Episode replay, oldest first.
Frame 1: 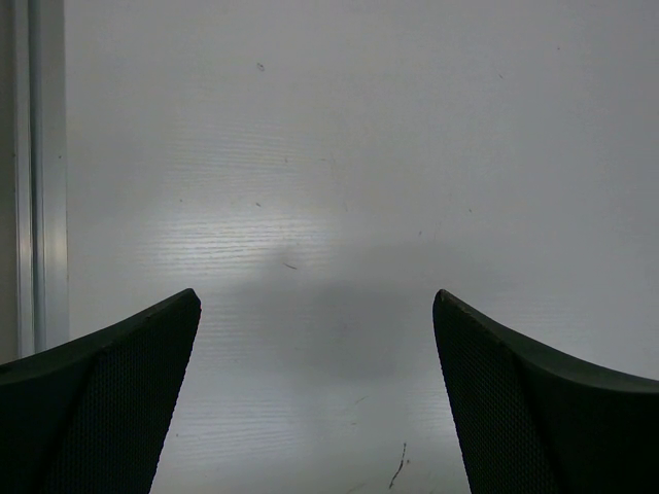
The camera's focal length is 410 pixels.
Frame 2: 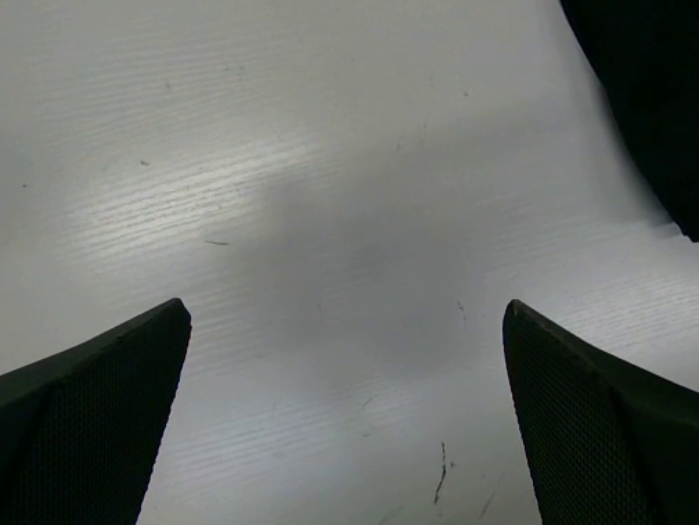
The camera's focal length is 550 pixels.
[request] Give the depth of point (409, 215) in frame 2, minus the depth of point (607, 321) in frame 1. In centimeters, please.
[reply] -5.6 centimeters
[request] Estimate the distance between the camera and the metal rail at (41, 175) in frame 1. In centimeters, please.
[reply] 31.8 centimeters
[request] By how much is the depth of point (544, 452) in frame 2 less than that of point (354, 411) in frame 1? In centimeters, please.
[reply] 22.7 centimeters
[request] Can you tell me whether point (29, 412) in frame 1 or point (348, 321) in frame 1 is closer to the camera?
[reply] Point (29, 412) in frame 1
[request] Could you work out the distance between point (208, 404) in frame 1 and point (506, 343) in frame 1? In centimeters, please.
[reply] 28.9 centimeters
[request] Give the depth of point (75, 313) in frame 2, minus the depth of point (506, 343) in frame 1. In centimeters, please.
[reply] 20.4 centimeters
